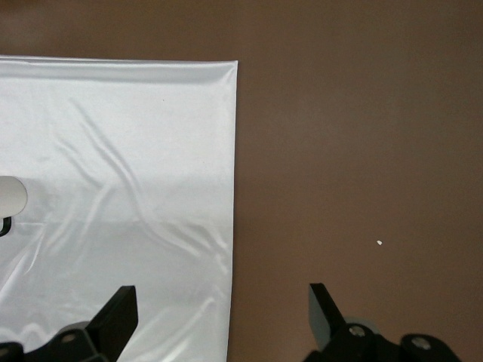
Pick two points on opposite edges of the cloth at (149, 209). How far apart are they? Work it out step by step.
Actual size: about 45.7 cm
Edge pixels: (25, 207), (233, 212)
Size in pixels = sqrt((233 - 25)^2 + (212 - 207)^2) = 208 px
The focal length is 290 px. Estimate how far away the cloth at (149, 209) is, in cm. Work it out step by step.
Distance = focal length * actual size / size in pixels = 290 * 45.7 / 208 = 63.7 cm
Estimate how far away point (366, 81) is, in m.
0.567
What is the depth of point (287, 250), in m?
0.612
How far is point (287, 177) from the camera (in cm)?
59.6
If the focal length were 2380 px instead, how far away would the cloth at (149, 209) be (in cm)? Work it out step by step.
Distance = focal length * actual size / size in pixels = 2380 * 45.7 / 208 = 522.9 cm
